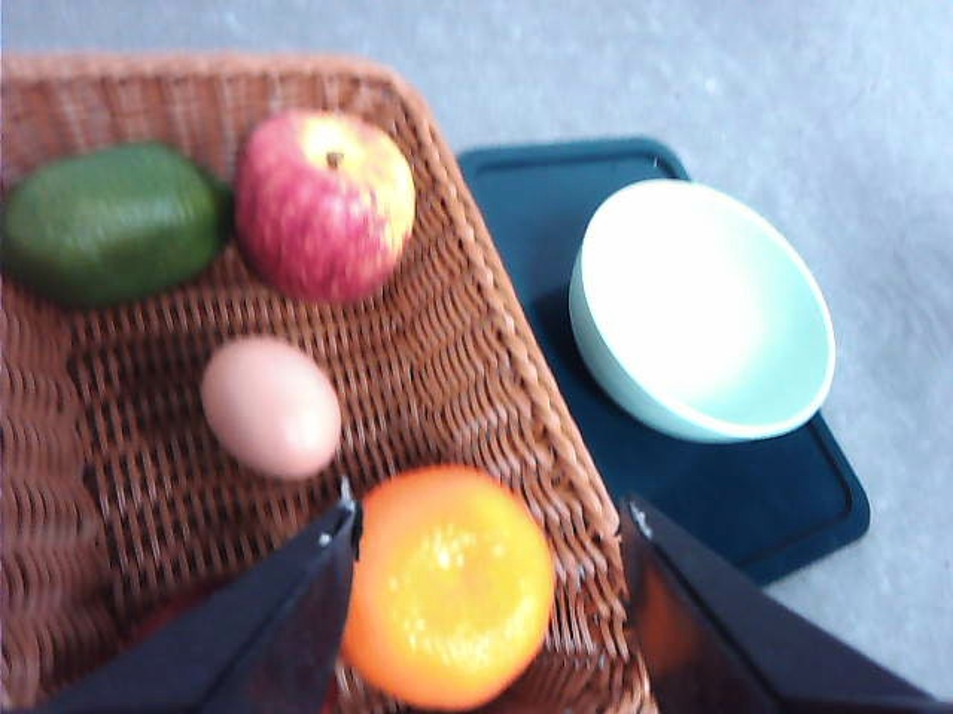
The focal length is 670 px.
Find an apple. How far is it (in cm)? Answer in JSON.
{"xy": [325, 203], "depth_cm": 24.9}
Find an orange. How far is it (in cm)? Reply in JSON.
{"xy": [448, 588], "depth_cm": 21.3}
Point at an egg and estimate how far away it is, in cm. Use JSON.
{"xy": [270, 406], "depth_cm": 23.9}
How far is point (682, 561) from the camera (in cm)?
10.0
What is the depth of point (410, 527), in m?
0.220
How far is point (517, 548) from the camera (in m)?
0.225
